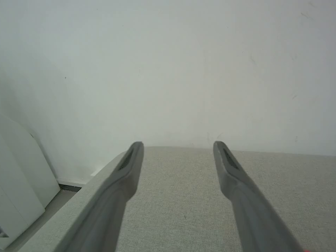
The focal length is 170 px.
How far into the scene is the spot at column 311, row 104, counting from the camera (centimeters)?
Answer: Depth: 43.5 centimeters.
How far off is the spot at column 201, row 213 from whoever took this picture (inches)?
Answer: The depth is 10.6 inches.
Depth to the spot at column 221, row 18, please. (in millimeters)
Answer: It's roughly 414 millimeters from the lens.
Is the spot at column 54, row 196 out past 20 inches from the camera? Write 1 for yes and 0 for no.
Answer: 1
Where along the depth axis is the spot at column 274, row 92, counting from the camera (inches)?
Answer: The spot at column 274, row 92 sits about 17.9 inches away.
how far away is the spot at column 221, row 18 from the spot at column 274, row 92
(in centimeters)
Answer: The distance is about 24.8 centimeters.
